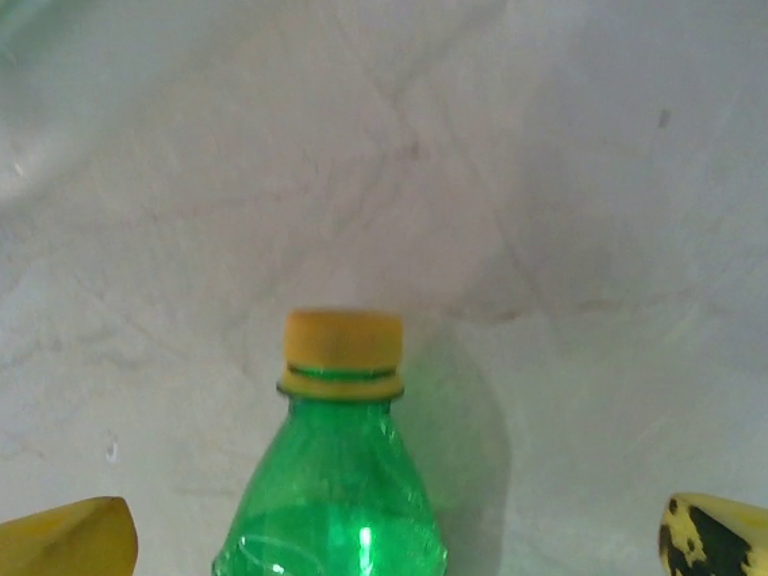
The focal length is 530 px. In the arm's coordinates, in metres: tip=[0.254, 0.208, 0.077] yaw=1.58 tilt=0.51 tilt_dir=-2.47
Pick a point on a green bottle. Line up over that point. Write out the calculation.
Green bottle: pixel (331, 559)
Where the gripper would land: (467, 429)
Error right in the picture ≈ -0.019 m
Error up in the picture ≈ -0.017 m
Picture right, in the arm's axes = (cos(yaw), sin(yaw)) = (cos(1.58), sin(1.58)) = (-0.009, 1.000)
Picture up, in the arm's axes = (-sin(yaw), cos(yaw)) = (-1.000, -0.009)
Move = error right × picture right + error up × picture up = -0.019 × (-0.009, 1.000) + (-0.017) × (-1.000, -0.009) = (0.017, -0.019) m
New position = tip + move = (0.254, 0.208) + (0.017, -0.019) = (0.271, 0.189) m
Distance to move = √(0.017² + (-0.019)²) = 0.025 m
Lined up already (within 0.02 m)? 0.025 ≥ 0.02, so no
